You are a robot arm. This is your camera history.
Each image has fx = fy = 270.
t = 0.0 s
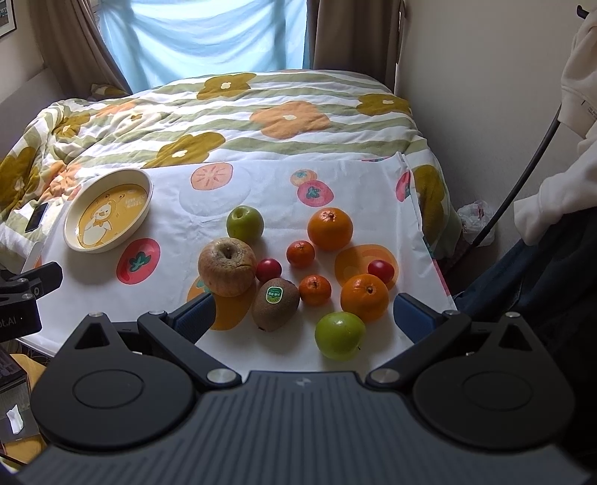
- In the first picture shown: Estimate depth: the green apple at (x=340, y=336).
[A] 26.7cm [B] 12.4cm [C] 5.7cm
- [A]
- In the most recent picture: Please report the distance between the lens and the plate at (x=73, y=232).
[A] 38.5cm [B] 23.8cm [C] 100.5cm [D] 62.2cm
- [A]
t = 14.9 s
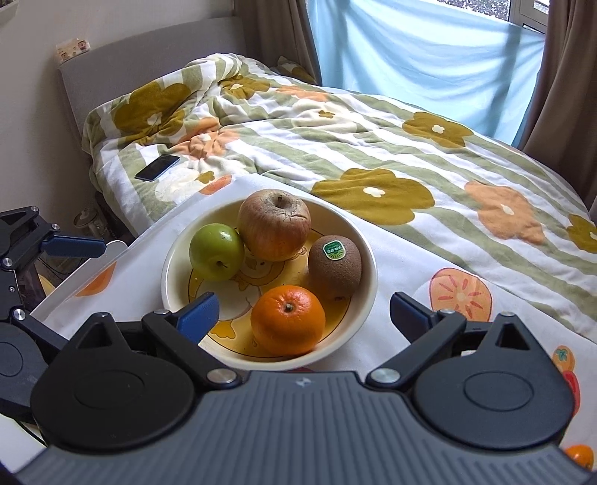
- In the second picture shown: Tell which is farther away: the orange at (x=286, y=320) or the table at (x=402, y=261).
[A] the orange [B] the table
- [B]
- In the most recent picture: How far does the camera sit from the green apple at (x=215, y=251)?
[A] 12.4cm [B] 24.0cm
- [B]
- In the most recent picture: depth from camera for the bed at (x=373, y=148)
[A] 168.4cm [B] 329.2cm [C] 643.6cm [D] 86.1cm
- [D]
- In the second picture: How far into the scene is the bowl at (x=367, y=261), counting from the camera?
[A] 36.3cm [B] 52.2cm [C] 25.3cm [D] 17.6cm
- [C]
